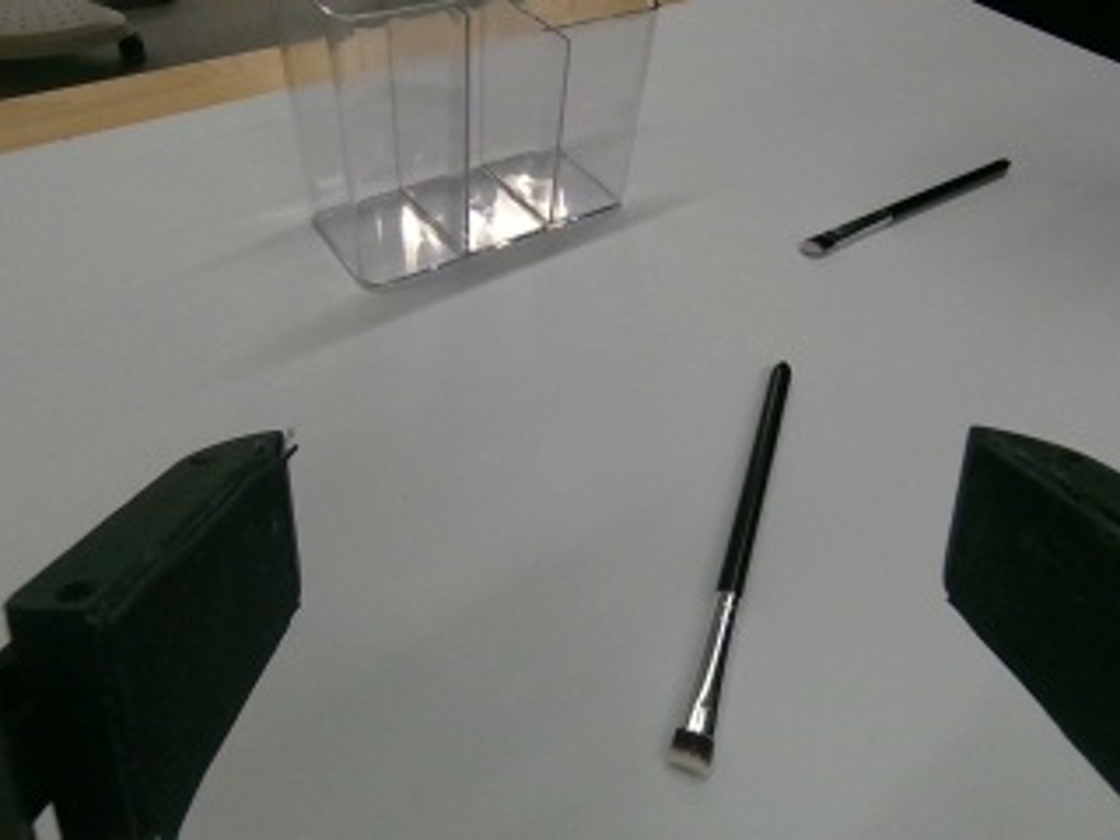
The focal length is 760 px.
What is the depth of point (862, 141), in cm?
40.2
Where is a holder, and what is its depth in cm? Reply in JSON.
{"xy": [467, 113], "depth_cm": 25.4}
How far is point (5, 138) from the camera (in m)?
0.373
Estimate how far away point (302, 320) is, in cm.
27.9
